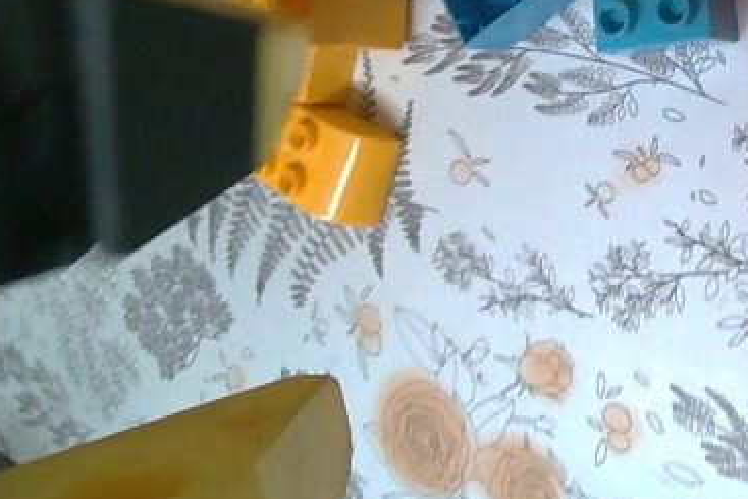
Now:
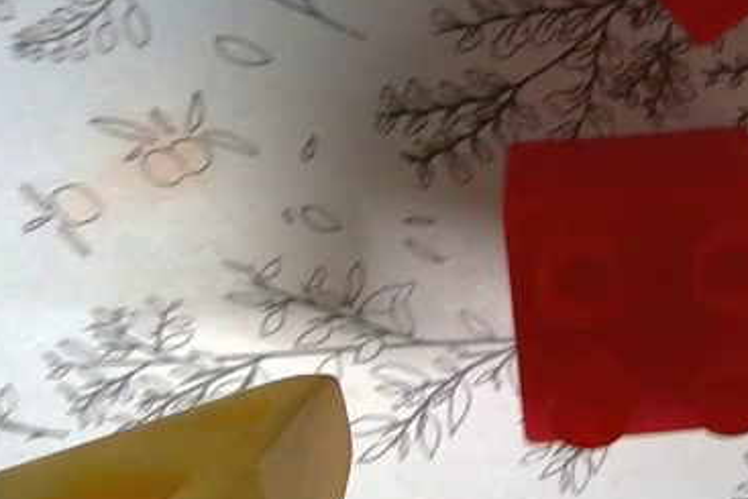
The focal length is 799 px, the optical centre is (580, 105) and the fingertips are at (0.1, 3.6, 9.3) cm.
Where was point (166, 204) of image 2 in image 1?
[641, 192]
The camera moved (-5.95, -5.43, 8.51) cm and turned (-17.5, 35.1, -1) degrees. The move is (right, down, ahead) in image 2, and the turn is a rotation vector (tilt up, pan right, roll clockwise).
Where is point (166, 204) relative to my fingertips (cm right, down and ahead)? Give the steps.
Match in image 1: (641, 192)
Lens distortion: small
Corrected for the turn = (641, 192) rotated by (17.5, -35.1, 1) degrees = (97, -73)
Parallax in y = -73 − 204 = -277 px
Pixels from centre = -73 − 105 = -178 px
Depth = (focal length × move down − pixels from centre × move ahead) / parallax = (799 × (-5.43) − (-178) × 8.51) / (-277) = (-4338.57 − (-1514.78)) / (-277) = -2823.79 / (-277) = 10.2 cm
Right of the camera = (x − centre x) × depth / focal length = (166 − 580) × 10.2 / 799 = -5.3 cm
Down from the camera = (y − centre y) × depth / focal length = (204 − 105) × 10.2 / 799 = 1.3 cm
From the fingertips = (right, down, depth) − fingertips = (-5.3, 1.3, 10.2) − (0.1, 3.6, 9.3) = (-5.4, -2.3, 0.9) cm
Would the fingertips close on that exact spot? no
